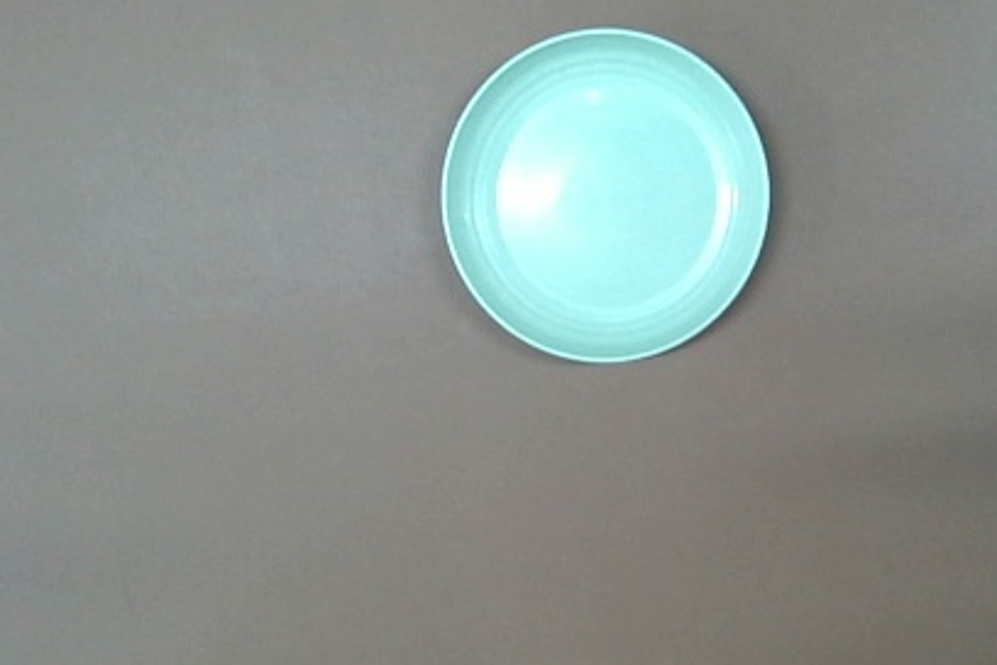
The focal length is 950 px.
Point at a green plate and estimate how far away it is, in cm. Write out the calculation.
Position in the image: (607, 191)
Endpoints: (606, 30), (606, 360)
Span in the image = 360 - 30 = 330 px
Real span ~ 19.8 cm
Distance from the camera = focal length * real span / span in the image = 950 * 19.8 / 330 = 57.0 cm
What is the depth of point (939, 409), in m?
0.611
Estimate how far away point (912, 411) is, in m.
0.612
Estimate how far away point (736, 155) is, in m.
0.574
